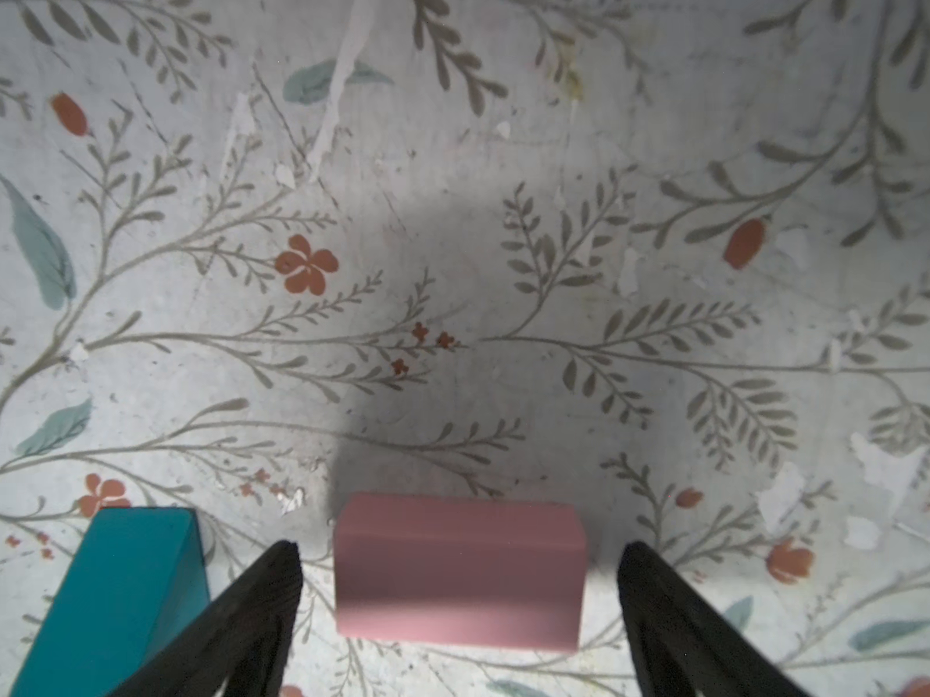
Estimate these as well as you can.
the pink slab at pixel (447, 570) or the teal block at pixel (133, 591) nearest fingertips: the pink slab
